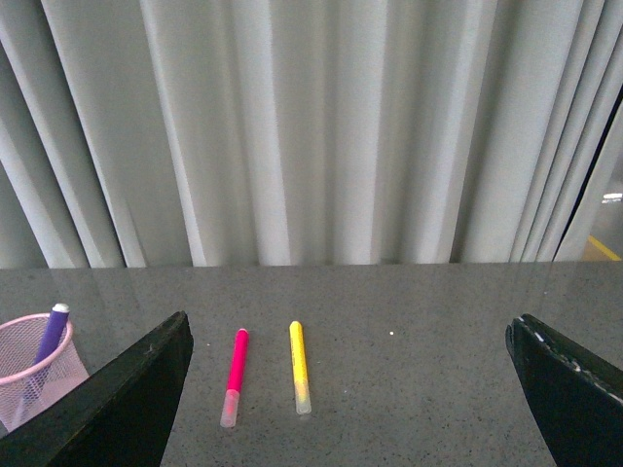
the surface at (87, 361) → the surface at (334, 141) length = 0.462 meters
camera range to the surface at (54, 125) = 0.529 meters
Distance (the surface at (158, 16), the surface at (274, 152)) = 0.219 meters
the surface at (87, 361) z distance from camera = 0.483 meters
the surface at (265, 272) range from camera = 0.651 meters
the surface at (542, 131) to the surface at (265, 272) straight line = 0.457 meters
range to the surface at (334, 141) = 0.614 meters
